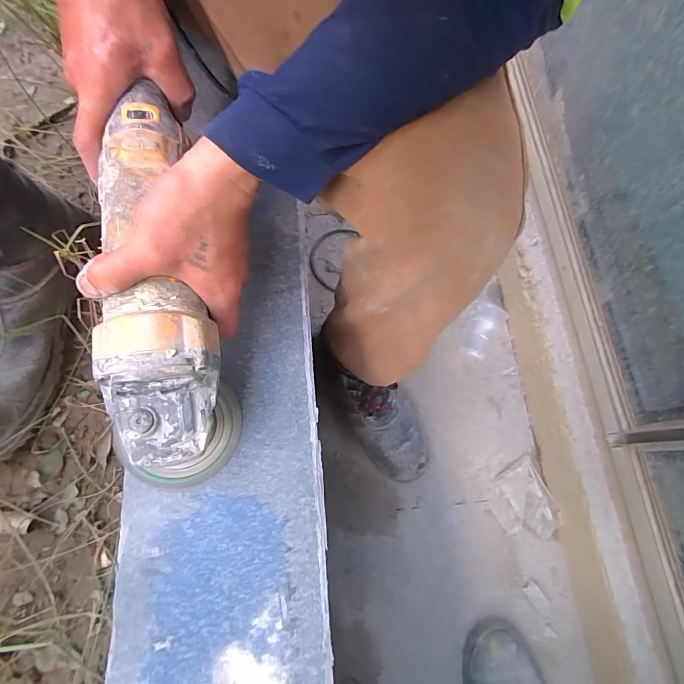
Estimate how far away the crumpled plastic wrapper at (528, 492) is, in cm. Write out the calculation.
Edge pixels: (510, 463), (549, 539)
True size ≈ 14.6 cm
Size in pixels = √((549 - 510)² + (539 - 463)²) = 85 px
Focal length ≈ 380 px
Distance from the camera = focal length · true size / size in pixels = 380 · 14.6 / 85 = 65.3 cm
